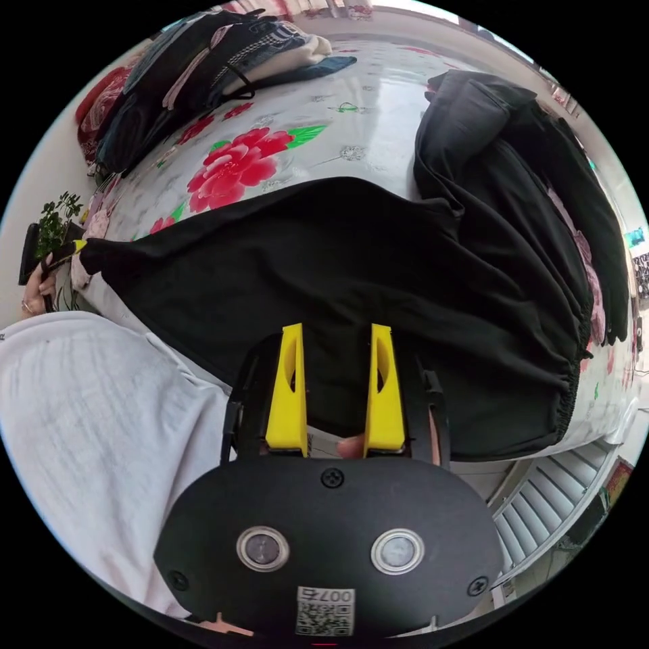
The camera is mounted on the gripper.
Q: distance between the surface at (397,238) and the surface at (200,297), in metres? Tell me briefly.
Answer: The surface at (397,238) and the surface at (200,297) are 0.224 metres apart.
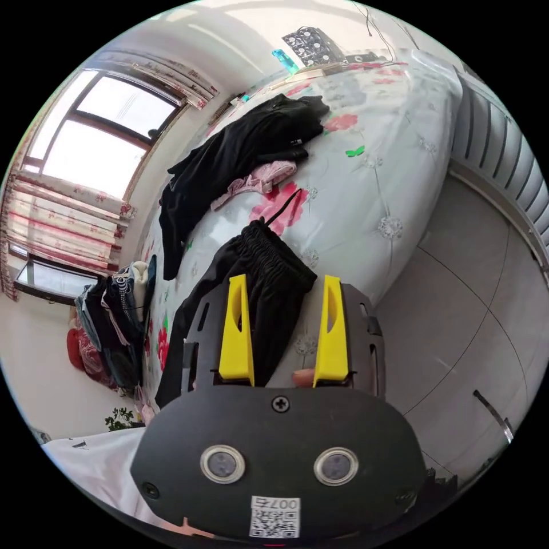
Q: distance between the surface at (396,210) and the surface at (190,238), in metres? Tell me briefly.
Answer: The surface at (396,210) and the surface at (190,238) are 0.564 metres apart.
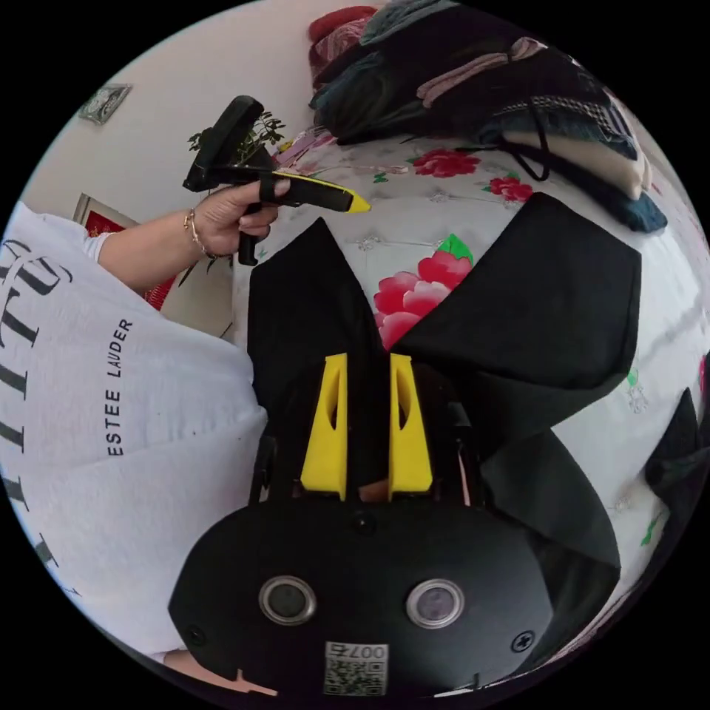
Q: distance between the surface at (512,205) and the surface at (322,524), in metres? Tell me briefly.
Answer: The surface at (512,205) and the surface at (322,524) are 0.370 metres apart.
